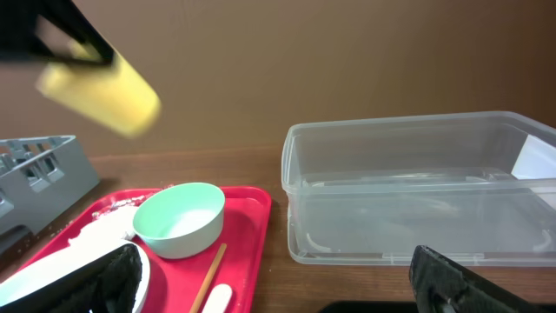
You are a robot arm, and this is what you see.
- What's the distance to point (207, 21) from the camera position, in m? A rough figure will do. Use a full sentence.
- The depth of point (207, 21) is 0.53 meters.
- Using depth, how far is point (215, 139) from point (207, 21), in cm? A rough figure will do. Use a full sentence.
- The distance of point (215, 139) from point (207, 21) is about 24 centimeters.
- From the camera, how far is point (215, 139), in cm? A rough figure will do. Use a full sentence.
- From where the picture was taken, point (215, 139) is about 64 centimeters away.
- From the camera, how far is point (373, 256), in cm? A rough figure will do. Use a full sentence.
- The distance between the lens and point (373, 256) is 32 centimeters.
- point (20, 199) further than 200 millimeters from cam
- yes
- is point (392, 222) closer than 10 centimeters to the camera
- no
